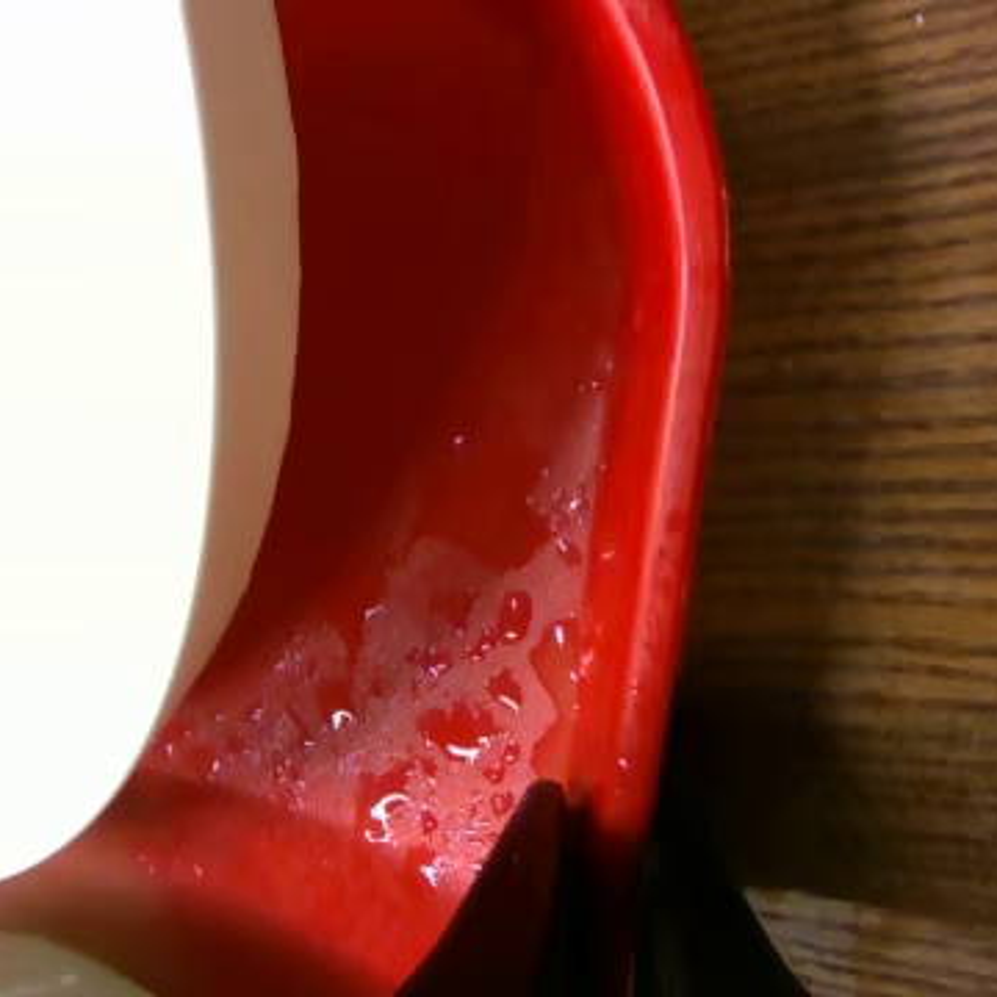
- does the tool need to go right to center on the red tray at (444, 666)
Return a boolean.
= False
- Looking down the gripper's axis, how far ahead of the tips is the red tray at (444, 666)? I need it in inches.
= 0.6
